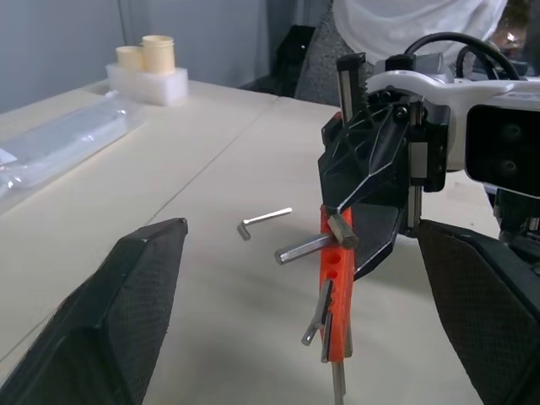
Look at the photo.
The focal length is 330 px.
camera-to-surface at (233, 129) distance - 57.0 centimeters
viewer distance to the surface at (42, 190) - 38.8 centimeters
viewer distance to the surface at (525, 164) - 13.6 centimeters
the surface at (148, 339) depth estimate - 7.1 centimeters
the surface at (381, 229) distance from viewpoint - 15.4 centimeters
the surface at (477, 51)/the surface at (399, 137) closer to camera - the surface at (399, 137)
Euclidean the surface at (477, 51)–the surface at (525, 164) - 7.5 centimeters
